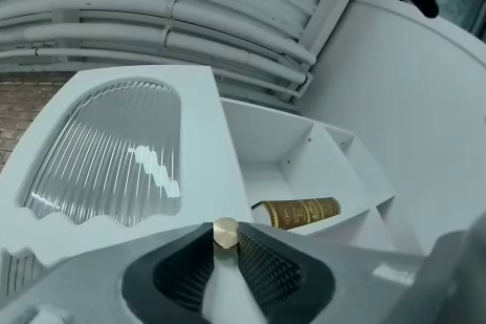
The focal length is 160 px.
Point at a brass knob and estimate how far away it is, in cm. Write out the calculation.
Location: (225, 235)
Opposite edges: (226, 218), (226, 249)
Span in pixels = 249 − 218 = 31 px
Actual span ≈ 2.0 cm
Distance from the camera = focal length × actual span / span in pixels = 160 × 2.0 / 31 = 10.3 cm
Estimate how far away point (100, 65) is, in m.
0.782
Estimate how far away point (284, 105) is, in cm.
136.3
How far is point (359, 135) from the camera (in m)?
0.864
